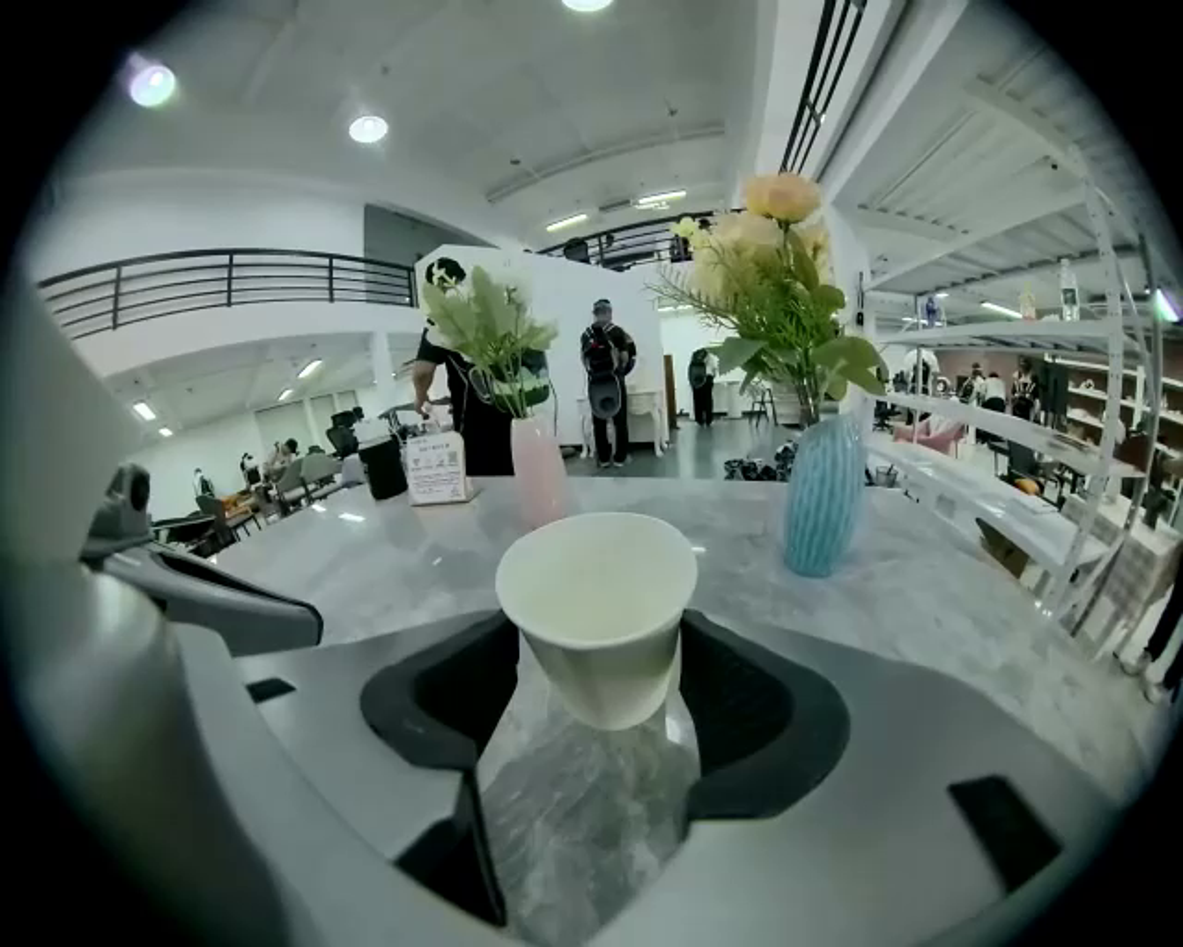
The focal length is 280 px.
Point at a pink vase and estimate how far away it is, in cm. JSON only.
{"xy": [540, 472], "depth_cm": 28.7}
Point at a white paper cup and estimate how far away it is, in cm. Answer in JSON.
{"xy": [605, 659], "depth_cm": 6.6}
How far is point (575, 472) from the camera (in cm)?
301.1
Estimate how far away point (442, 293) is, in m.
0.216
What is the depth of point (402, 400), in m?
3.948
